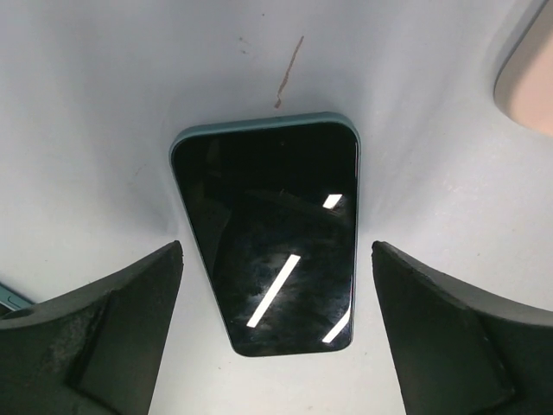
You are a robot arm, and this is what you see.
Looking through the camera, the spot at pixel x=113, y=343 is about 9.0 cm away.
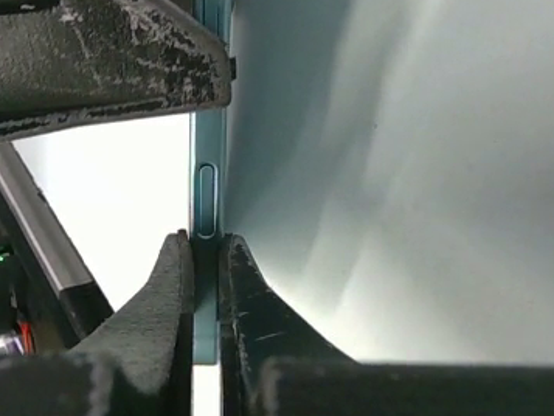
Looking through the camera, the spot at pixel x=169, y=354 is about 7.8 cm away.
